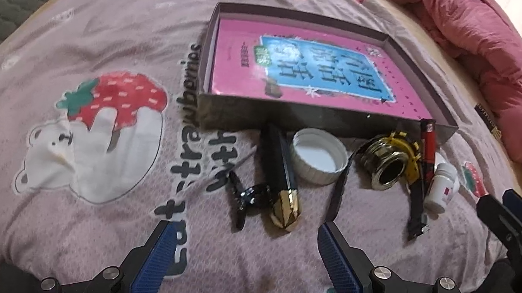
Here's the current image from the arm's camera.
Quick one: tapping the red lighter to move it farther from the black clip. left or right side, as seen in the image?

left

In a list sorted by increasing x-coordinate, would an object exactly at the image centre come before or after the red lighter?

before

From the camera's viewpoint, would 'go right of the black clip' be a good hint for finding the white pill bottle at x=443, y=185?

yes

Pushed sideways the short way to the frame's border, which border does the yellow tape measure hit, right or left?

right

If the white lid drifted to the left in the image and the white pill bottle at x=443, y=185 didn't move, would the two get closer horizontally?

no

From which side should air be blown at the yellow tape measure to move it toward the photo's middle, left or right?

right

